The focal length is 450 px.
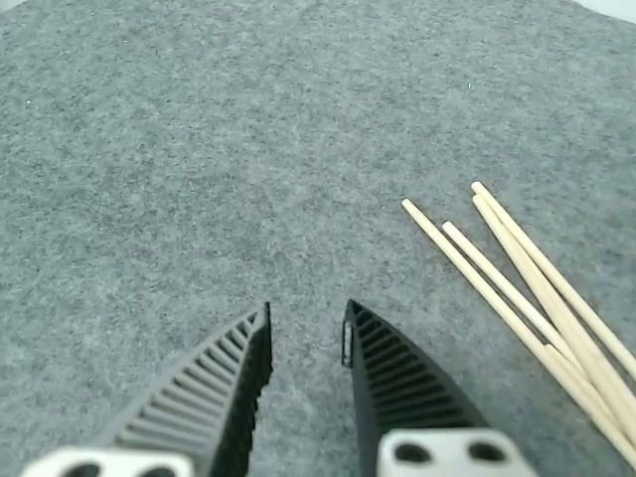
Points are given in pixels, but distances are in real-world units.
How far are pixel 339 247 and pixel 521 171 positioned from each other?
96 mm

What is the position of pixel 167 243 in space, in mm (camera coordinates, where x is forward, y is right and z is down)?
(198, -62, 4)

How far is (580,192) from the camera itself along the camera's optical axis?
0.692ft

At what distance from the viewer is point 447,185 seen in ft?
0.702

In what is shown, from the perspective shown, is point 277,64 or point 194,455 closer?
point 194,455

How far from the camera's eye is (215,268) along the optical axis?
0.633ft

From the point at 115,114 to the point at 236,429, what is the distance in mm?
196

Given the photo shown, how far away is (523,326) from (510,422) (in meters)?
0.037

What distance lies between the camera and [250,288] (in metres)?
0.190

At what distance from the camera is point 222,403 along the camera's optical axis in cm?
8.6

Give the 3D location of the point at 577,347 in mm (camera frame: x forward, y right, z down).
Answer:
(169, 100, 42)

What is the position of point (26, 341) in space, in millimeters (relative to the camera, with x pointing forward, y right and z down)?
(175, -109, 41)

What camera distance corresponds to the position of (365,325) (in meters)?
0.117

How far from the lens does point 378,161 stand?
221 mm

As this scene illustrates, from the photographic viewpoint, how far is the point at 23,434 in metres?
0.160

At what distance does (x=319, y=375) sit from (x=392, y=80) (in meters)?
0.159

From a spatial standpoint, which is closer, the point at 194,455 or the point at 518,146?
the point at 194,455

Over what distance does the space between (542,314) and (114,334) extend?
17.0cm

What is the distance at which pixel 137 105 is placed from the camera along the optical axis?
237mm

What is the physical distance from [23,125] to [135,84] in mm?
59
